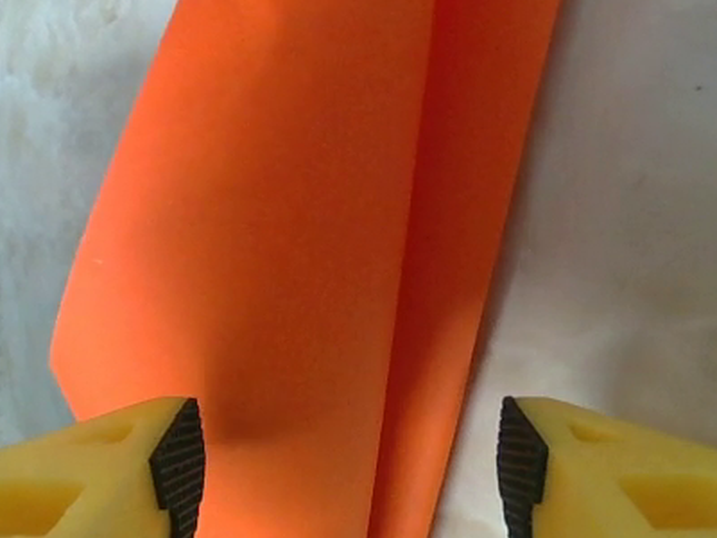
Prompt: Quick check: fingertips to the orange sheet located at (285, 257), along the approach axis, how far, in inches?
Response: Around 0.8 in.

